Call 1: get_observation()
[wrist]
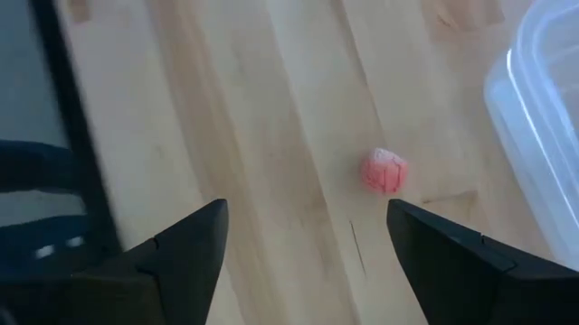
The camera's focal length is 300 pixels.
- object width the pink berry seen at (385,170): 2.3 centimetres
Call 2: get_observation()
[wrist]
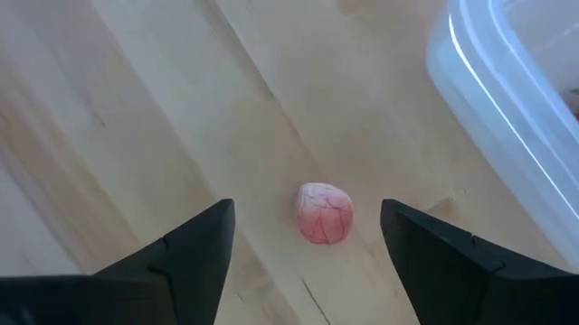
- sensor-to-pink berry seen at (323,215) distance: 11.3 centimetres
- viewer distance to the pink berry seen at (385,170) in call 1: 15.8 centimetres
